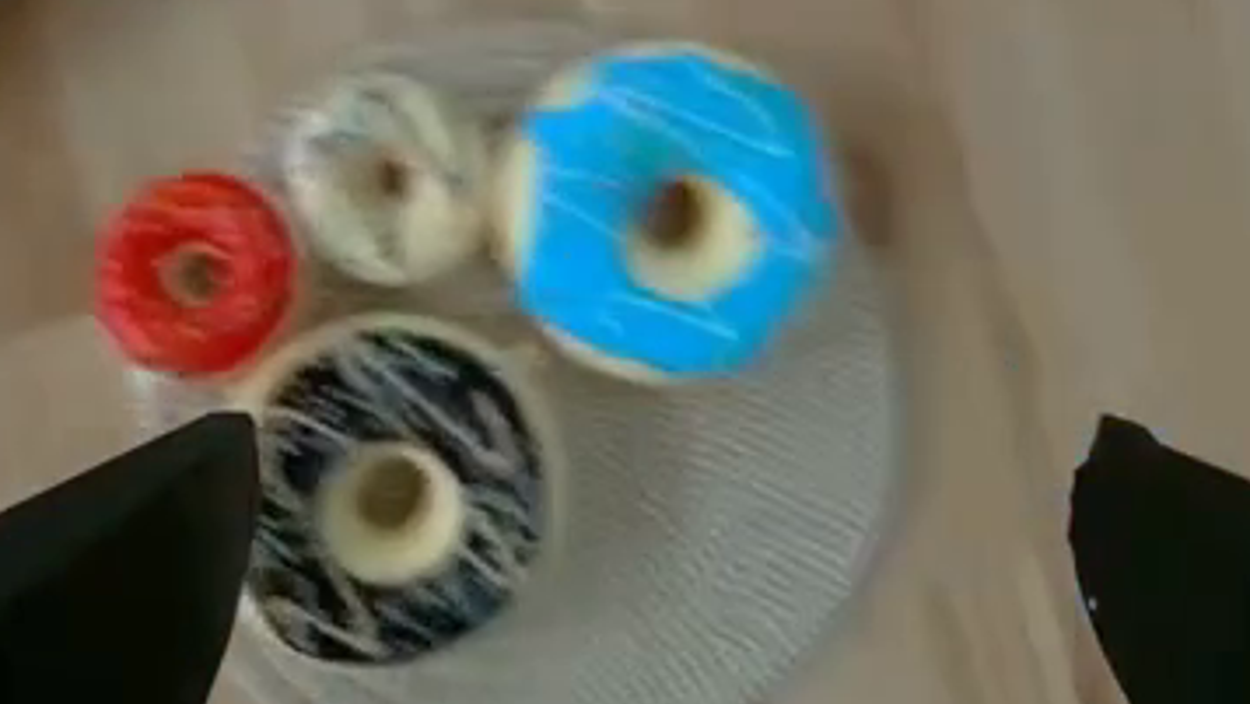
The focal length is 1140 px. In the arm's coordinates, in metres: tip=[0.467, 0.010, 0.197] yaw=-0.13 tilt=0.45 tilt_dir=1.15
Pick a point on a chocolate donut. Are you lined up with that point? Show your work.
Chocolate donut: at (383, 495)
Where the gripper would land: (540, 421)
Error right in the image ≈ -0.035 m
Error up in the image ≈ -0.016 m
Image right, in the arm's axes = (cos(yaw), sin(yaw)) = (cos(-0.13), sin(-0.13)) = (0.992, -0.130)
Image up, in the arm's axes = (-sin(yaw), cos(yaw)) = (0.130, 0.992)
Move = error right * image right + error up * image up = -0.035 * (0.992, -0.130) + (-0.016) * (0.130, 0.992) = (-0.037, -0.011) m
Goal = tip + move = (0.467, 0.010) + (-0.037, -0.011) = (0.430, -0.001) m
Distance to move = sqrt((-0.037)^2 + (-0.011)^2) = 0.039 m
Lined up (within 0.02 m)? 0.039 >= 0.02, so no
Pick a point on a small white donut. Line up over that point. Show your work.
Small white donut: at (383, 180)
Where the gripper would land: (540, 421)
Error right in the image ≈ -0.036 m
Error up in the image ≈ 0.056 m
Image right, in the arm's axes = (cos(yaw), sin(yaw)) = (cos(-0.13), sin(-0.13)) = (0.992, -0.130)
Image up, in the arm's axes = (-sin(yaw), cos(yaw)) = (0.130, 0.992)
Move = error right * image right + error up * image up = -0.036 * (0.992, -0.130) + 0.056 * (0.130, 0.992) = (-0.028, 0.060) m
Goal = tip + move = (0.467, 0.010) + (-0.028, 0.060) = (0.439, 0.070) m
Distance to move = sqrt((-0.028)^2 + 0.060^2) = 0.066 m
Lined up already (within 0.02 m)? 0.066 >= 0.02, so no
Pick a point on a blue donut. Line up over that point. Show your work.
Blue donut: at (670, 218)
Where the gripper would land: (540, 421)
Error right in the image ≈ 0.030 m
Error up in the image ≈ 0.046 m
Image right, in the arm's axes = (cos(yaw), sin(yaw)) = (cos(-0.13), sin(-0.13)) = (0.992, -0.130)
Image up, in the arm's axes = (-sin(yaw), cos(yaw)) = (0.130, 0.992)
Move = error right * image right + error up * image up = 0.030 * (0.992, -0.130) + 0.046 * (0.130, 0.992) = (0.036, 0.042) m
Goal = tip + move = (0.467, 0.010) + (0.036, 0.042) = (0.503, 0.052) m
Distance to move = sqrt(0.036^2 + 0.042^2) = 0.055 m
Lined up already (within 0.02 m)? 0.055 >= 0.02, so no
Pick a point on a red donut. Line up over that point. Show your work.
Red donut: at (197, 274)
Where the gripper would land: (540, 421)
Error right in the image ≈ -0.076 m
Error up in the image ≈ 0.033 m
Image right, in the arm's axes = (cos(yaw), sin(yaw)) = (cos(-0.13), sin(-0.13)) = (0.992, -0.130)
Image up, in the arm's axes = (-sin(yaw), cos(yaw)) = (0.130, 0.992)
Move = error right * image right + error up * image up = -0.076 * (0.992, -0.130) + 0.033 * (0.130, 0.992) = (-0.071, 0.043) m
Goal = tip + move = (0.467, 0.010) + (-0.071, 0.043) = (0.396, 0.053) m
Distance to move = sqrt((-0.071)^2 + 0.043^2) = 0.083 m
Lined up already (within 0.02 m)? 0.083 >= 0.02, so no
